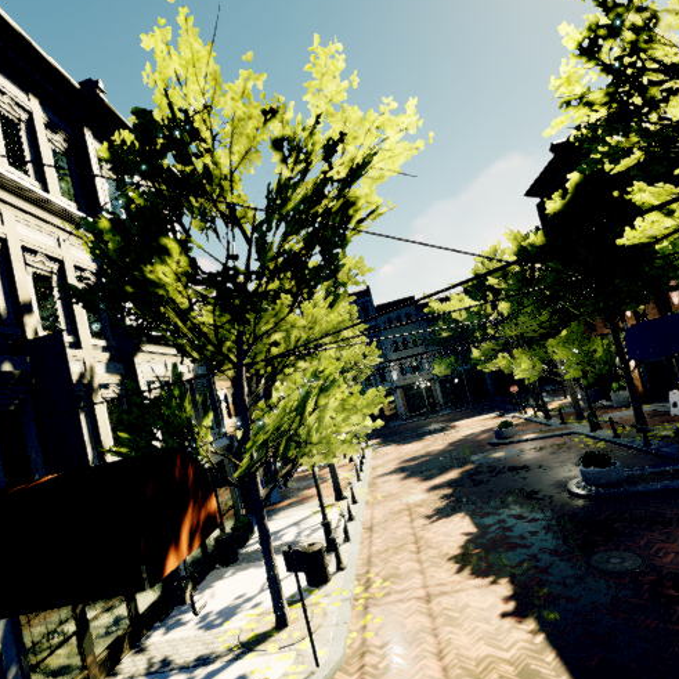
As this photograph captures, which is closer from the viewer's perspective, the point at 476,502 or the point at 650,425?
the point at 476,502

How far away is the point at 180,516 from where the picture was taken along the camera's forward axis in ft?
16.5

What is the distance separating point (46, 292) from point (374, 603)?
991 cm

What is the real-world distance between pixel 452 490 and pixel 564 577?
773cm

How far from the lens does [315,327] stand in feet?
33.6

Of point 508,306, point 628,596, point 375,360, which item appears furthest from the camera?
point 508,306

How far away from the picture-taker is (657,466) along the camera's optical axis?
524 inches

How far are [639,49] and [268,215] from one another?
8684mm

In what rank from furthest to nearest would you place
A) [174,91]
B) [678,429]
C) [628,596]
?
1. [678,429]
2. [174,91]
3. [628,596]

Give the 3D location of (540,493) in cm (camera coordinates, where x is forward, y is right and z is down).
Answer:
(1378, 619, 480)

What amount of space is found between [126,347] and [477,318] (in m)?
22.4

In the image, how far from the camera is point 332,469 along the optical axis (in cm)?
1781

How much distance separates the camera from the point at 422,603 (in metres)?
8.70

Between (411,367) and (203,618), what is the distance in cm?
2927

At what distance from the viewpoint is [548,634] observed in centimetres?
697

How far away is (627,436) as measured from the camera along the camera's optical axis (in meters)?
17.7

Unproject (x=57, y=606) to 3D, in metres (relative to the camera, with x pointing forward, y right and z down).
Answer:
(4.17, -2.85, 2.70)

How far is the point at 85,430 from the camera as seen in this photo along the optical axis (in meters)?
9.60

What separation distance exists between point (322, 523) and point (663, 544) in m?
7.85

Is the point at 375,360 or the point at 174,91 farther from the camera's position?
the point at 375,360

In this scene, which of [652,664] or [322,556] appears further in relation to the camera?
[322,556]

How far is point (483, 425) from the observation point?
2990cm

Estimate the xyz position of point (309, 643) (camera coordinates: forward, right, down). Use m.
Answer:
(7.77, -0.56, 5.59)
